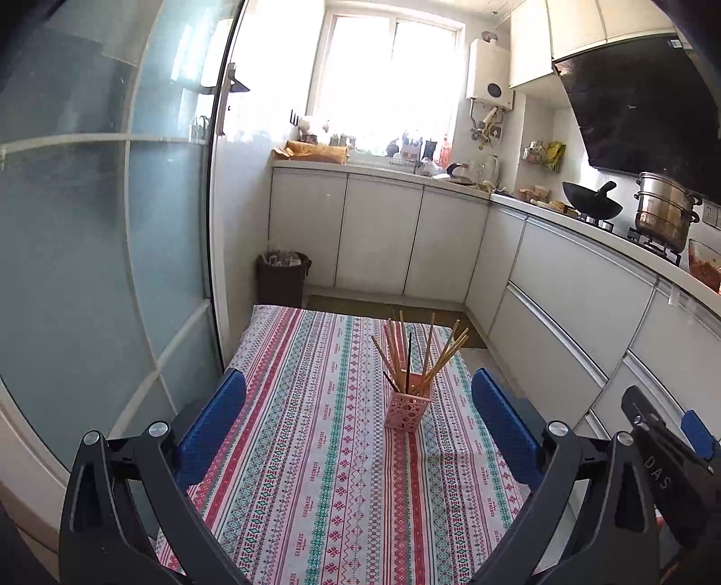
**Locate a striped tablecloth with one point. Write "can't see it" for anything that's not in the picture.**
(316, 473)

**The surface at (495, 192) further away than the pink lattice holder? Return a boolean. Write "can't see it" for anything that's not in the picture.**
True

